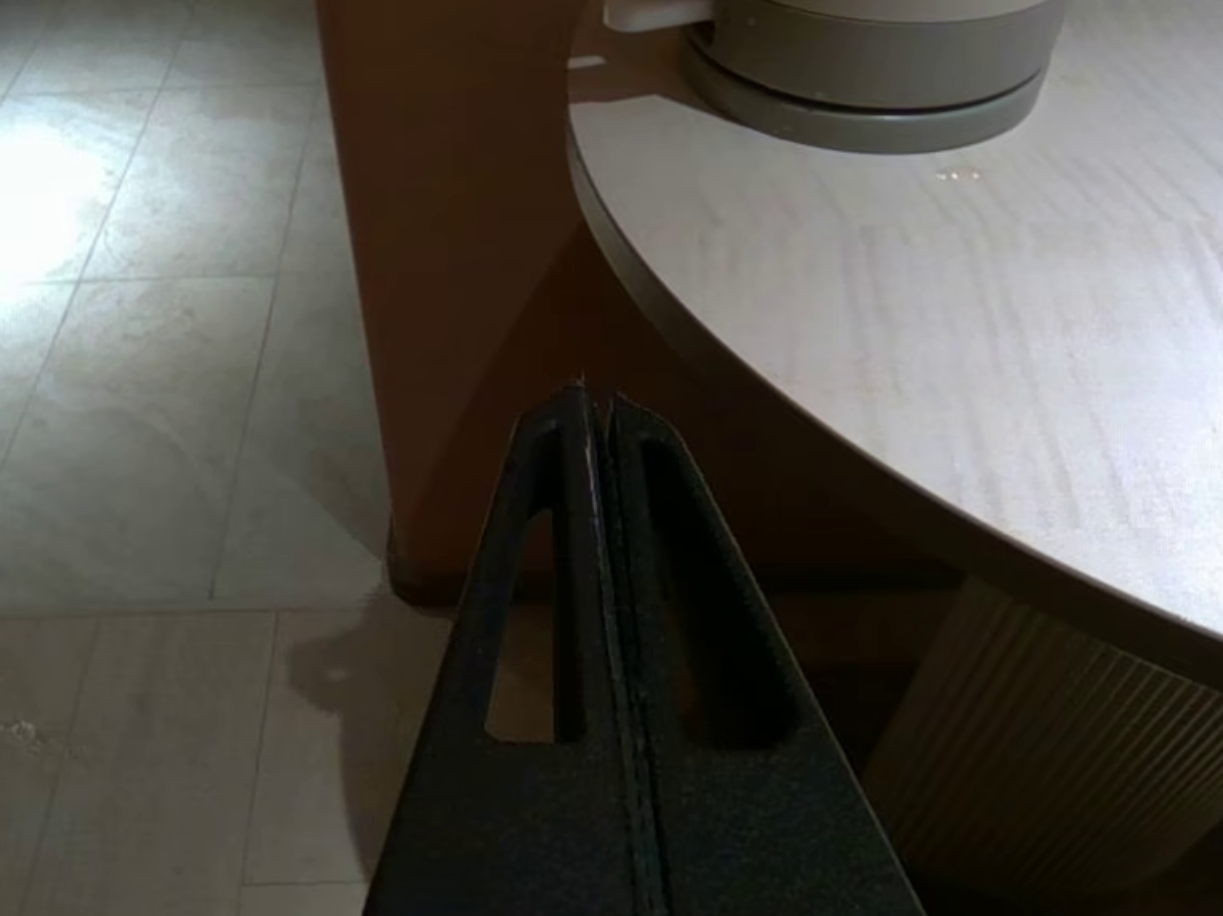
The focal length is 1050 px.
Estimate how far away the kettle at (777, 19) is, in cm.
35.7
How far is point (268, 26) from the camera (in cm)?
191.4
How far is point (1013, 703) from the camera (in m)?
0.679
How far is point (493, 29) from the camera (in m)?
0.666
